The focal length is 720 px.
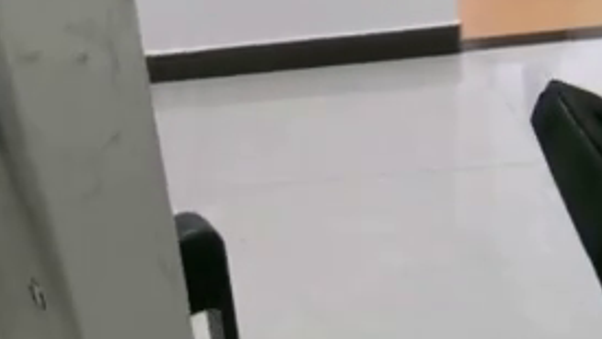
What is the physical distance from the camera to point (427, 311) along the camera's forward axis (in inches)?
42.02

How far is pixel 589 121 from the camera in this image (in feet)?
0.394

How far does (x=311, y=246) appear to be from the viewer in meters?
1.190

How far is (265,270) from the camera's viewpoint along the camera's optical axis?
3.685 feet

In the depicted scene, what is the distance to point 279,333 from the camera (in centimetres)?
100.2

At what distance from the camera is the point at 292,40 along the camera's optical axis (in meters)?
1.732

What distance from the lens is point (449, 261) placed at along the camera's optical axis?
3.743 ft

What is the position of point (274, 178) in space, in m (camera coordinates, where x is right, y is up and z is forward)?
(-0.053, -0.016, 1.311)

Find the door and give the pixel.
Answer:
(47,77)

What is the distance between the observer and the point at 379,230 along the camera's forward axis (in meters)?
1.212
